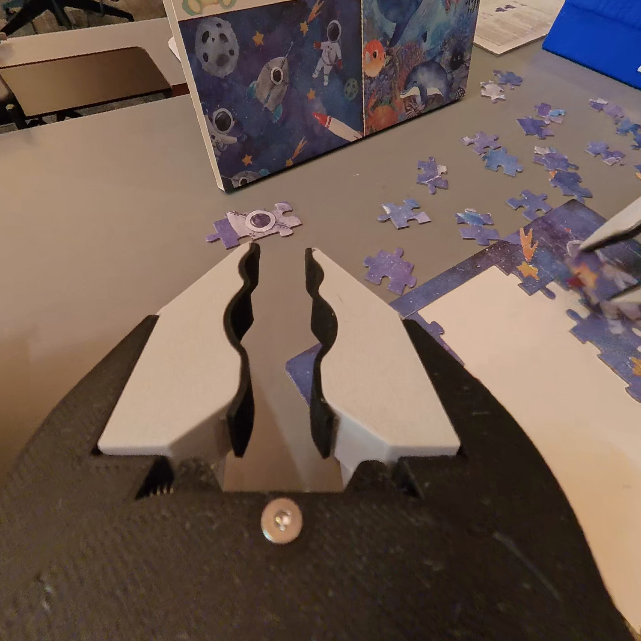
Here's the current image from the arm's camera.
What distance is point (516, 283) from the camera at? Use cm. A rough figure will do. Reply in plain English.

Point (516, 283) lies at roughly 26 cm from the camera.

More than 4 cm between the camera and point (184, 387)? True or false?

True.

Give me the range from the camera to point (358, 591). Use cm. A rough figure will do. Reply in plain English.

Point (358, 591) has a depth from the camera of 5 cm.

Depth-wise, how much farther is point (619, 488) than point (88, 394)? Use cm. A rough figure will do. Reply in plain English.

The extra depth of point (619, 488) over point (88, 394) is 14 cm.

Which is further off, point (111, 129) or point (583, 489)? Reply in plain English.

In terms of distance to the camera, between point (111, 129) and point (583, 489) the larger belongs to point (111, 129).

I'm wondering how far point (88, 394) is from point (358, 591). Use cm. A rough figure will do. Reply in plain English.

Point (358, 591) and point (88, 394) sit about 6 cm from each other.

